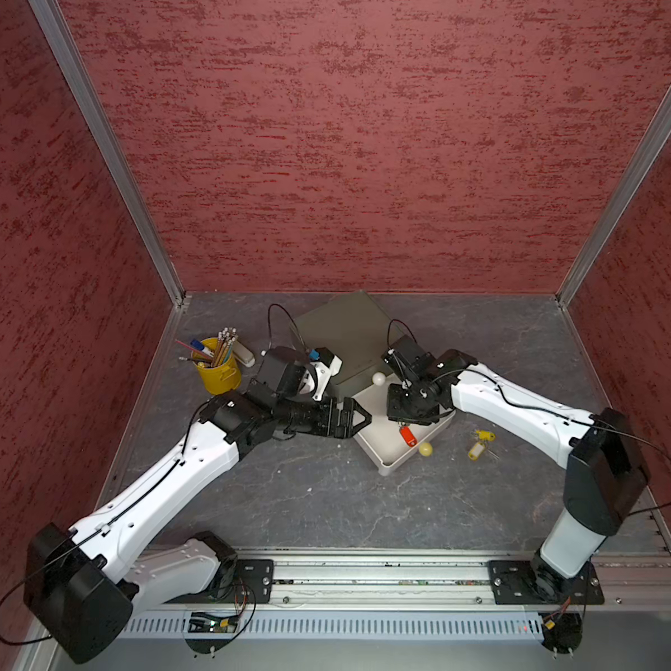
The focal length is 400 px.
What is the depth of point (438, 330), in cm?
115.3
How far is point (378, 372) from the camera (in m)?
0.837
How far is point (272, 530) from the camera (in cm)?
81.6
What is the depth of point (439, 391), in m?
0.614
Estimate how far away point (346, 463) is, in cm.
90.4
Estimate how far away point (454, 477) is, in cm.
88.7
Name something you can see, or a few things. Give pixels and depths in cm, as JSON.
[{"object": "pencils in cup", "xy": [215, 357], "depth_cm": 93.7}]
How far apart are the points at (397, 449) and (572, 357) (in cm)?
58.5
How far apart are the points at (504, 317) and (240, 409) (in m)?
0.891
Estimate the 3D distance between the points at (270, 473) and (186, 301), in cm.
62.9
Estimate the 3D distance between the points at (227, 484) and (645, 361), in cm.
99.0
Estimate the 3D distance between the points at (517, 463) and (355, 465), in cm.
36.5
